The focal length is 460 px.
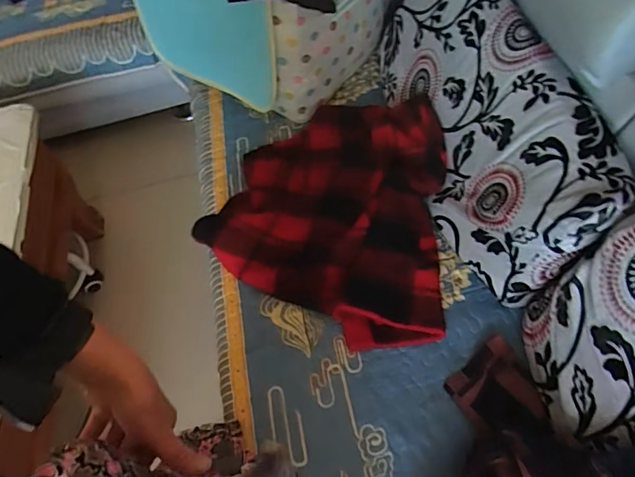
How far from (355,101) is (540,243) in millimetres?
594

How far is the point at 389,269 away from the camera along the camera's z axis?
828 mm

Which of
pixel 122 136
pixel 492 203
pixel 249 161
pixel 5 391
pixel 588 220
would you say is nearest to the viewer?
pixel 5 391

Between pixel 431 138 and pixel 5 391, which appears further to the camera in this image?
pixel 431 138

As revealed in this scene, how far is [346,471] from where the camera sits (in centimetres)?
70.3

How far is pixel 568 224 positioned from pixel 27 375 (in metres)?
0.630

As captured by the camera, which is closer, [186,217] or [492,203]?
[492,203]

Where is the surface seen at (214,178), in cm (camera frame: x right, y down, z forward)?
(-22.2, -13.1, 101.7)

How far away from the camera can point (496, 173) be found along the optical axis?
0.779m

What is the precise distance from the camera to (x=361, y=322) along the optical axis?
79.1 centimetres

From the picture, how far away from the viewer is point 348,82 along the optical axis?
3.695 feet

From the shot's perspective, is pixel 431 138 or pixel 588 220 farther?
pixel 431 138

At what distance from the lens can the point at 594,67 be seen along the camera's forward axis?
67.5 cm

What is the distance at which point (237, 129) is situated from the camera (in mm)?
1078

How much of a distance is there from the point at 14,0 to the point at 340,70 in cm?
109.1

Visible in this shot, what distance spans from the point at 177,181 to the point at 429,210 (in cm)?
92.0

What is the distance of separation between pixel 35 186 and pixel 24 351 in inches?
40.56

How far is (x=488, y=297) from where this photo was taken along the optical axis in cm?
81.6

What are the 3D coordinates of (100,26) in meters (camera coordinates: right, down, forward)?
(-0.609, -0.597, 1.321)

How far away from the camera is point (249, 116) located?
3.574 ft

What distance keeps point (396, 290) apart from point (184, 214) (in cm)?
95.9

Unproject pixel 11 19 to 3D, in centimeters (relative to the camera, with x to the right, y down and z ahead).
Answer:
(-91.5, -65.8, 142.5)

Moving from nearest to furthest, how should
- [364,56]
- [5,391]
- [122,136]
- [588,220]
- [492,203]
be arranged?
1. [5,391]
2. [588,220]
3. [492,203]
4. [364,56]
5. [122,136]
